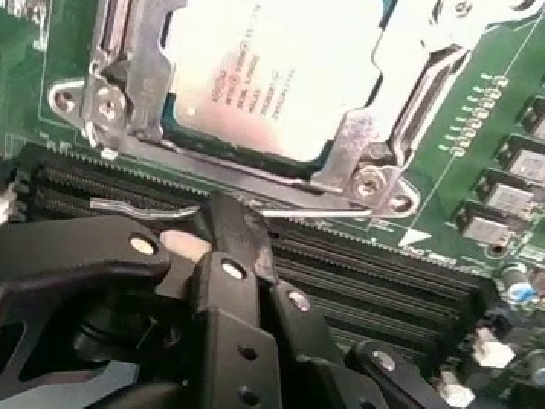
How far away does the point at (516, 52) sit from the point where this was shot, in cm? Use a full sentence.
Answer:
From the viewpoint of this photo, the point at (516, 52) is 15.1 cm away.
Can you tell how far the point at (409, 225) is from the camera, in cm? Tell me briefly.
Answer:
The camera depth at the point at (409, 225) is 17.8 cm.
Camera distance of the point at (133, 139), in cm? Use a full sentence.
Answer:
Along the camera's viewing axis, the point at (133, 139) is 15.9 cm out.
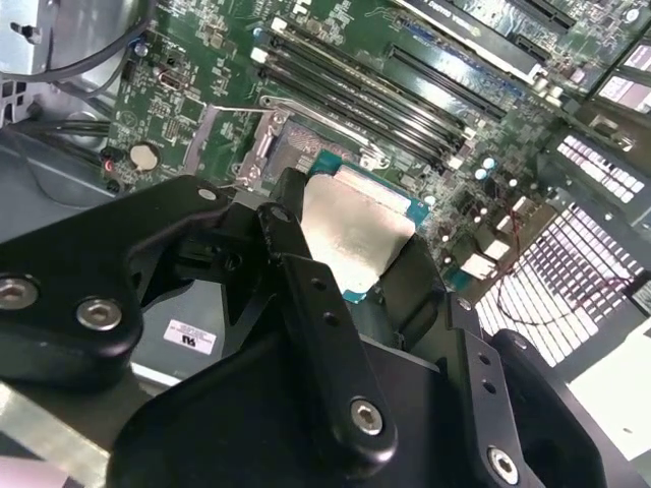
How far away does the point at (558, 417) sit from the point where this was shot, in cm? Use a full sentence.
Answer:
From the viewpoint of this photo, the point at (558, 417) is 9.2 cm away.
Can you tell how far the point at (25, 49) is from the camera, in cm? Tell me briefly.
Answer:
The camera depth at the point at (25, 49) is 19.1 cm.
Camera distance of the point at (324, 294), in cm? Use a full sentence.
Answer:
Along the camera's viewing axis, the point at (324, 294) is 8.4 cm out.
